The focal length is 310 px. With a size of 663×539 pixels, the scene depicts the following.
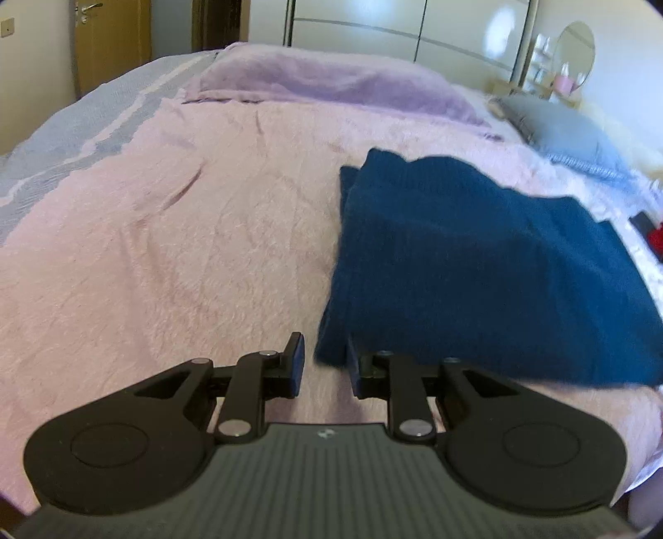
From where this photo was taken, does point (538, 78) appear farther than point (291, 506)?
Yes

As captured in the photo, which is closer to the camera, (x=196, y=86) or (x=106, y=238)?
(x=106, y=238)

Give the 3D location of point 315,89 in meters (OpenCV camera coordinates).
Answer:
(-0.020, -0.380, 0.586)

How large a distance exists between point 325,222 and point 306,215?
21 millimetres

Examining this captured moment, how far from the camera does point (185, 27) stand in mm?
1889

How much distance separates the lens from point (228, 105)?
525 mm

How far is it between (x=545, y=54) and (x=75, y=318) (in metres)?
2.789

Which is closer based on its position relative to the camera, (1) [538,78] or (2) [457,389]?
(2) [457,389]

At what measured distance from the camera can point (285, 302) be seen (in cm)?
21.9

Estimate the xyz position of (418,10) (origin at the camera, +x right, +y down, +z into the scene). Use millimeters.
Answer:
(634, -1735, 1476)

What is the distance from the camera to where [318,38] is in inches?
64.95

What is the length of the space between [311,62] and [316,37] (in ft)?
4.903

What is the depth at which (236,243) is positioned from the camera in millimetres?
254

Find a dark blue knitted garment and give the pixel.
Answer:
[477,265]

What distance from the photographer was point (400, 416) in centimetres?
6.3

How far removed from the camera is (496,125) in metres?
0.753

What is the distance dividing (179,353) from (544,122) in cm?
103.5

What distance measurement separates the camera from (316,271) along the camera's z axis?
24.5 cm
